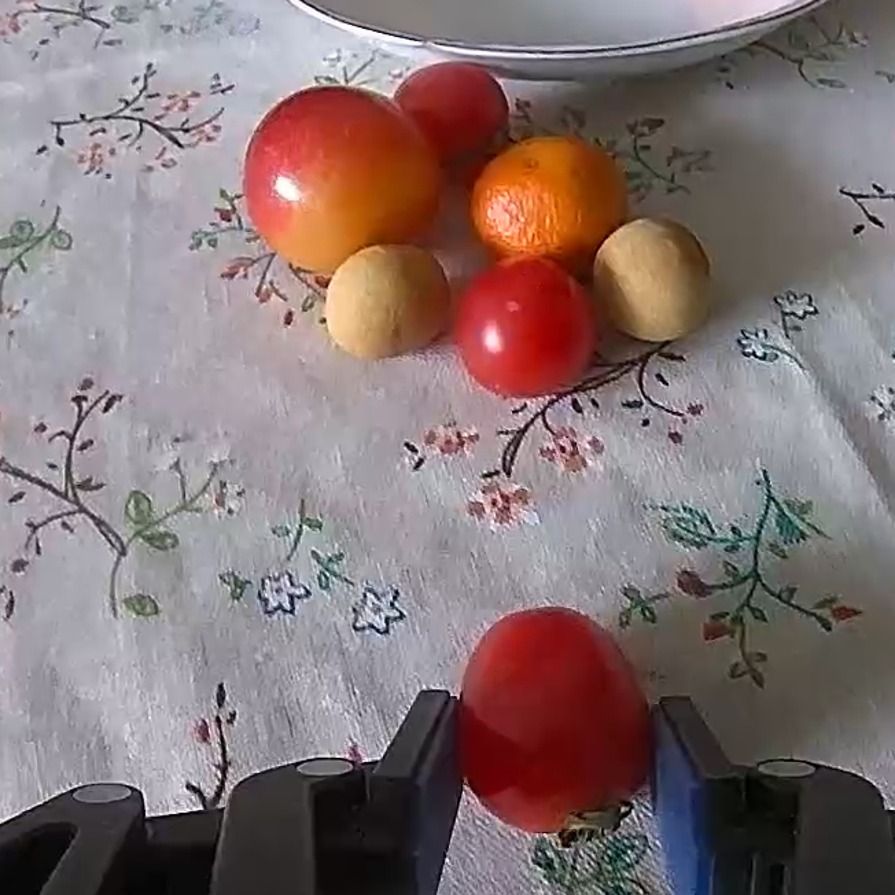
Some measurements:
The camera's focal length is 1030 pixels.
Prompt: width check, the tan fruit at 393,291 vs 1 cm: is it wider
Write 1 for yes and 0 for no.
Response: 1

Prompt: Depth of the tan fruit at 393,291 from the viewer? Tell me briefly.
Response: Looks like 20 cm.

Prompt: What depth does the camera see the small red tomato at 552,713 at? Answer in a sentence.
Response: I'd say 14 cm.

